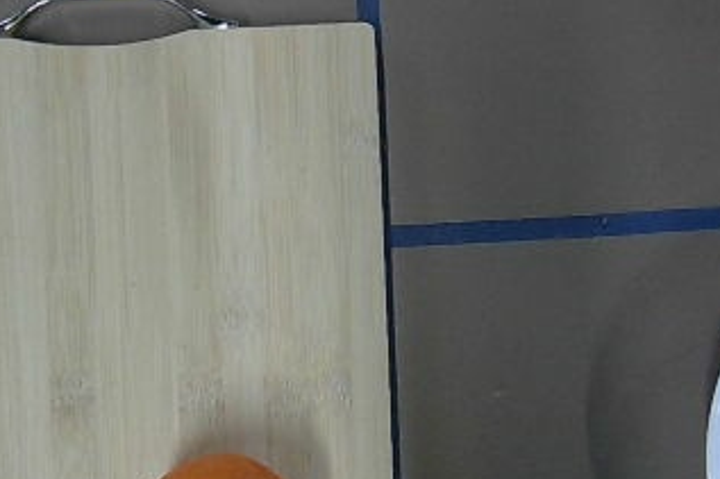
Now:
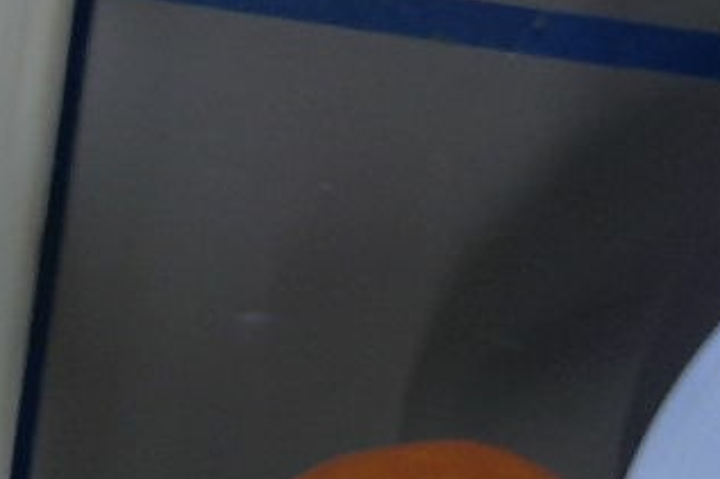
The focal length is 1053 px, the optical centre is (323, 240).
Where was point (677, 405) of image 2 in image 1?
[715, 385]
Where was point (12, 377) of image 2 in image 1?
[387, 441]
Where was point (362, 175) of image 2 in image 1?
[536, 309]
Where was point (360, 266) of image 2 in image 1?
[545, 354]
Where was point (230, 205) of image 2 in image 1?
[476, 336]
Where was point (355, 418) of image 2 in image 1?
[559, 434]
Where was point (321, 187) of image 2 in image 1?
[518, 319]
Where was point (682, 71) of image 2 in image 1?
[681, 228]
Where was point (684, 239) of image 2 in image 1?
[705, 309]
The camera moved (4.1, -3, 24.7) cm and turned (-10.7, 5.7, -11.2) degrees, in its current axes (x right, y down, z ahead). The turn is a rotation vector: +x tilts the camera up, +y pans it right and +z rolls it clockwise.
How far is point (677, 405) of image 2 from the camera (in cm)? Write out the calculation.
Match in image 1: (715, 385)
Lens distortion: small
Corrected for the turn = (715, 385) rotated by (10.7, -5.7, 11.2) degrees = (581, 247)
Shift in y = 247 - 405 = -158 px
Pixels from centre = 247 - 240 = 7 px
Depth = (focal length · move down - pixels from centre · move ahead) / shift = (1053 · (-3) - 7 · 24.7) / (-158) = (-3159 - 172.9) / (-158) = -3331.9 / (-158) = 21.1 cm
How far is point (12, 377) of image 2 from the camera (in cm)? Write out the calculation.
Match in image 1: (387, 441)
Lens distortion: small
Corrected for the turn = (387, 441) rotated by (10.7, -5.7, 11.2) degrees = (262, 241)
Shift in x = 262 - 12 = 250 px
Pixels from centre = 262 - 323 = -61 px
Depth = (focal length · move right - pixels from centre · move ahead) / shift = (1053 · 4.1 - (-61) · 24.7) / 250 = (4317.3 - (-1506.7)) / 250 = 5824 / 250 = 23.3 cm
